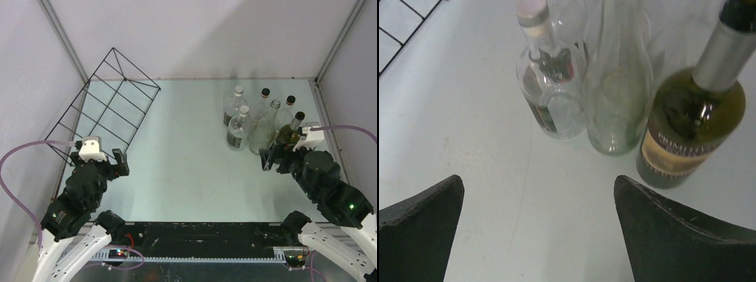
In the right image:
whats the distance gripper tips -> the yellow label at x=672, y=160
19.0 centimeters
